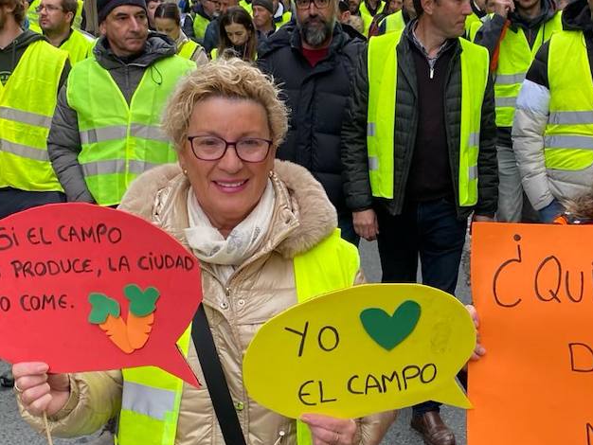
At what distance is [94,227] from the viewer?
1757mm

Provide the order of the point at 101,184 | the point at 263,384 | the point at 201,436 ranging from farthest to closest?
the point at 101,184 → the point at 201,436 → the point at 263,384

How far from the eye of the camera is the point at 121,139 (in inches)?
173

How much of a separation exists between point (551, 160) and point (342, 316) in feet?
10.7

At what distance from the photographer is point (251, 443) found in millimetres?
1930

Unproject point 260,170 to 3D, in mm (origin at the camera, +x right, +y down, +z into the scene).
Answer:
(-76, -111, 2045)

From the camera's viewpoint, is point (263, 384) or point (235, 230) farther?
point (235, 230)

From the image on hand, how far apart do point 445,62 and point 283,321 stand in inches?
121

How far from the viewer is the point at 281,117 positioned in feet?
6.98

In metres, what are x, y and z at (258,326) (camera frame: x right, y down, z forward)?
(-0.08, 0.22, 1.96)

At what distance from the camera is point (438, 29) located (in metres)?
4.38

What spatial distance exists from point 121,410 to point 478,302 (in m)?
0.81

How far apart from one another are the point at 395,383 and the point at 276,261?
1.47 feet

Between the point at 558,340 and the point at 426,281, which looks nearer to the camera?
the point at 558,340

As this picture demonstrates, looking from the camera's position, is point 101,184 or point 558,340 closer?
point 558,340

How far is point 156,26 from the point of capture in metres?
8.92

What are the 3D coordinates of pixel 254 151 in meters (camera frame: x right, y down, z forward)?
(-0.09, -0.15, 2.03)

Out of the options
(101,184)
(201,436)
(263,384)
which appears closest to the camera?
(263,384)

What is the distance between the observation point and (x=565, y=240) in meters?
1.80

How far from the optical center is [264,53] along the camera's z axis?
5.33m

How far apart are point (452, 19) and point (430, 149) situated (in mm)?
608

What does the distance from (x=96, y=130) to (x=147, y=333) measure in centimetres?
279

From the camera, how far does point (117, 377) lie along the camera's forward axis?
6.88 ft
